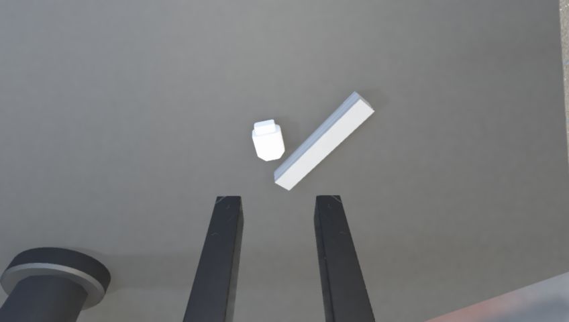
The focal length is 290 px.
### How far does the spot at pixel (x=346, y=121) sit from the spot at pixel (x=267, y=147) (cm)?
5.9 cm.

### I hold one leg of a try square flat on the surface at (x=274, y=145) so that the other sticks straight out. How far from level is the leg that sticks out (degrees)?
90 degrees.

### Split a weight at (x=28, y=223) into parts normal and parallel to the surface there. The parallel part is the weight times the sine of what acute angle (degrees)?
0 degrees.

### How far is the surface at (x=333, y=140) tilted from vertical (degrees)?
90 degrees.

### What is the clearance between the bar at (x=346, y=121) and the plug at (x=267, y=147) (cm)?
1.1 cm.

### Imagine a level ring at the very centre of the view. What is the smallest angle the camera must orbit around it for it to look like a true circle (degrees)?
38 degrees.

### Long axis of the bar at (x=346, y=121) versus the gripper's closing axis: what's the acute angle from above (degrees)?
51 degrees.

